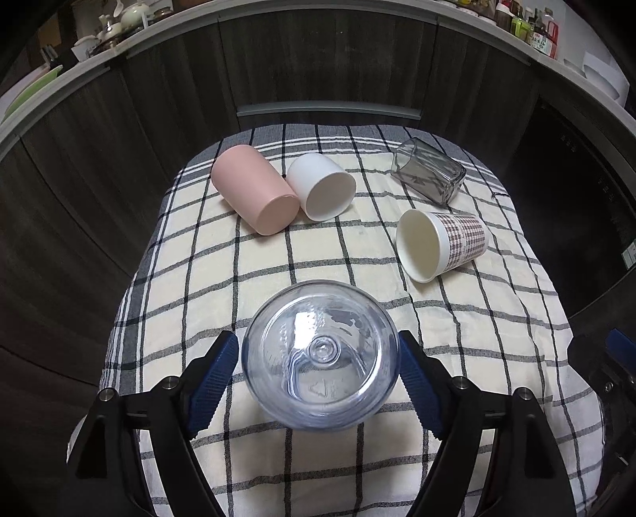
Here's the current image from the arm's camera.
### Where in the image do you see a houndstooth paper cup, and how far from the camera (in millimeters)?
[441, 245], 193 mm

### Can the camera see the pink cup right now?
yes

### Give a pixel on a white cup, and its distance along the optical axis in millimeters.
[321, 187], 247 mm

